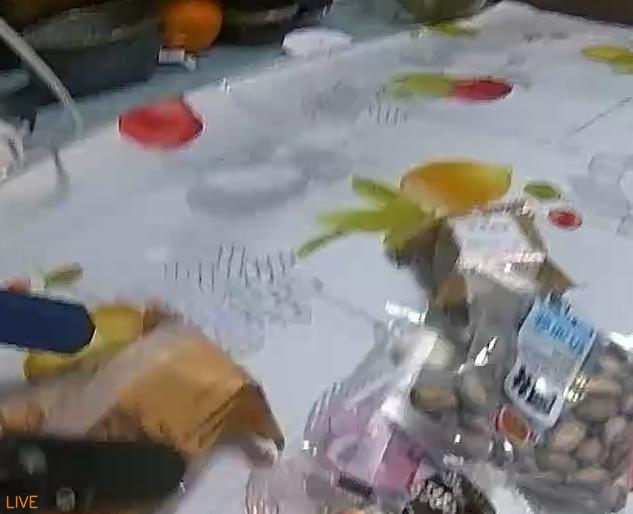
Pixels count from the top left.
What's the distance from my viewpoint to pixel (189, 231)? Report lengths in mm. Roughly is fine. 353 mm
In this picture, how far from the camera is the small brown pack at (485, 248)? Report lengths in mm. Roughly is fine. 273 mm
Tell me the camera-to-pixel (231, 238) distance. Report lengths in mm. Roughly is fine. 341 mm
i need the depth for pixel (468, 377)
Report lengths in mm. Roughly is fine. 215 mm
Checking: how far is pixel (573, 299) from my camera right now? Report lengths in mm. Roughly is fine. 287 mm
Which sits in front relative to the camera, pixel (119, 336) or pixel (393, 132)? pixel (119, 336)
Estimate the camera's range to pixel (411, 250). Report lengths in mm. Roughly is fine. 311 mm
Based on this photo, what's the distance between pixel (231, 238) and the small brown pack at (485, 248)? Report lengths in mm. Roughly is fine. 125 mm
